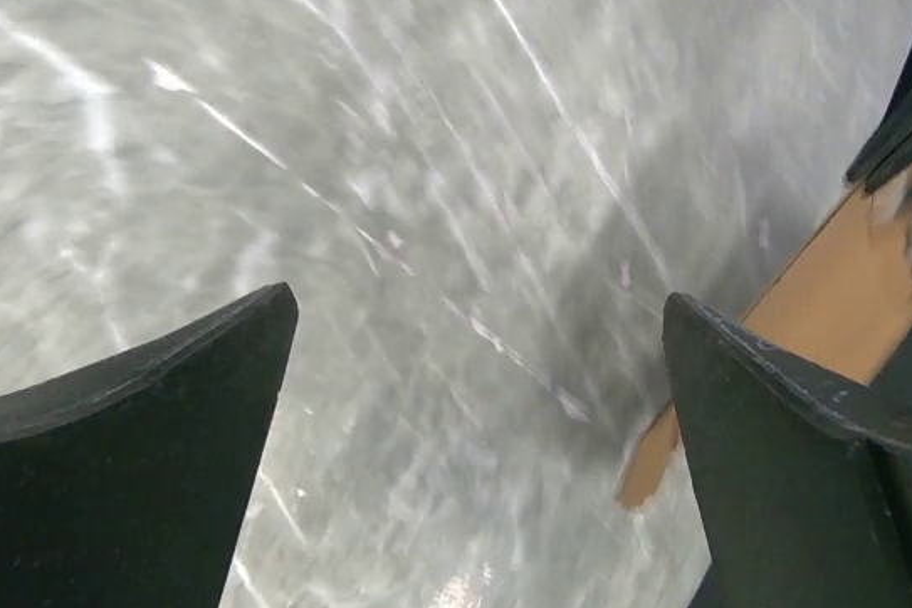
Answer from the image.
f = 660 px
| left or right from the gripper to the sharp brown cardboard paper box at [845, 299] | right |
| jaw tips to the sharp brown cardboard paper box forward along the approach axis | 7.6 cm |
